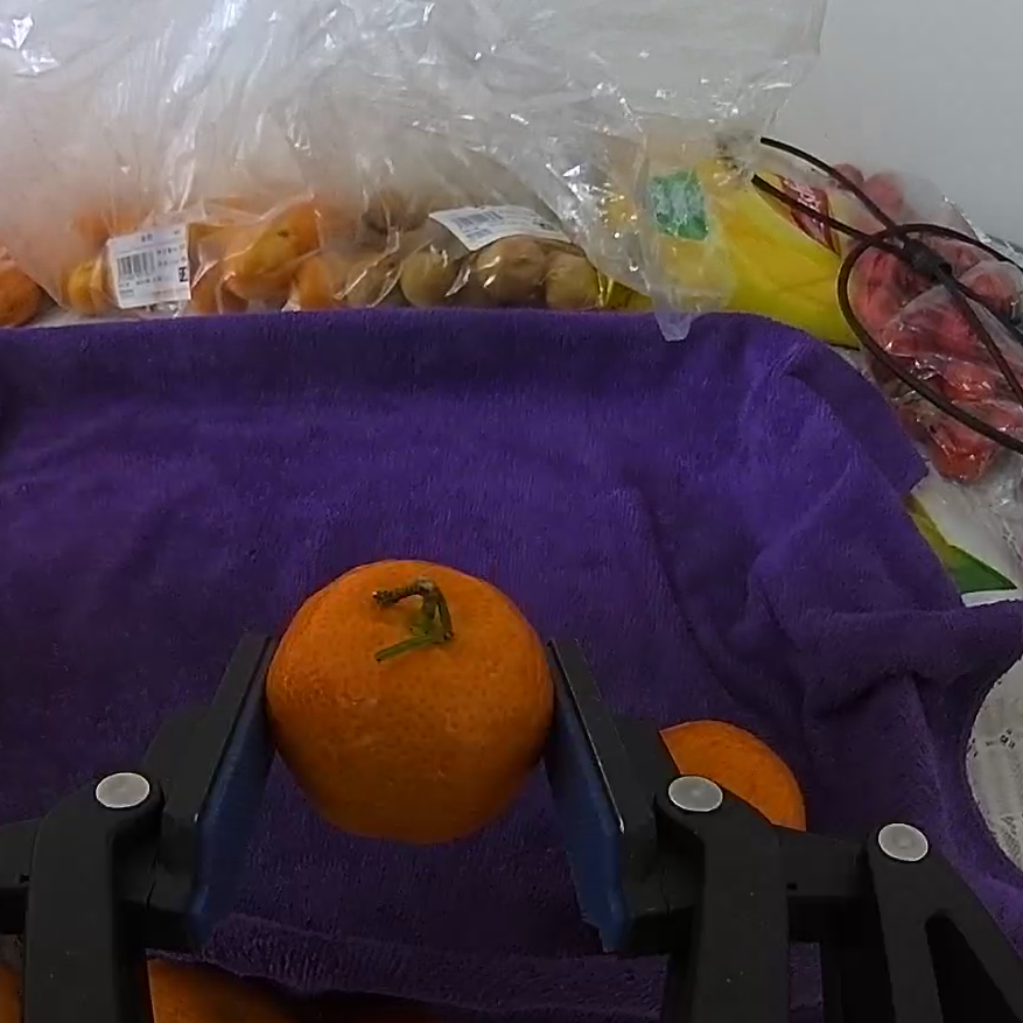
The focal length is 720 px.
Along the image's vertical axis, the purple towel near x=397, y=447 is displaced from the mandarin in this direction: up.
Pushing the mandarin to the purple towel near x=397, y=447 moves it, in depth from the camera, farther
